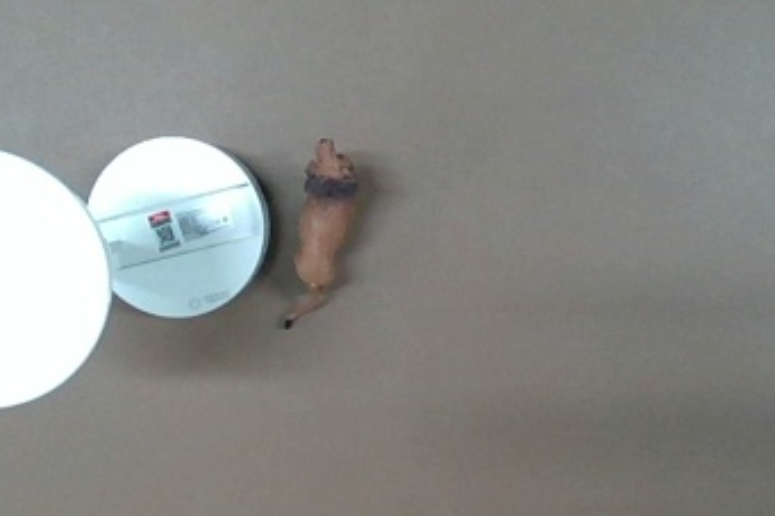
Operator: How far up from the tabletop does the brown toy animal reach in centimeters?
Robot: around 7.3 cm
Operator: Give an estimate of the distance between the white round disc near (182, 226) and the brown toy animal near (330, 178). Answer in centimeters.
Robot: around 11.5 cm
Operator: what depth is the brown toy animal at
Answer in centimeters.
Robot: around 52.7 cm
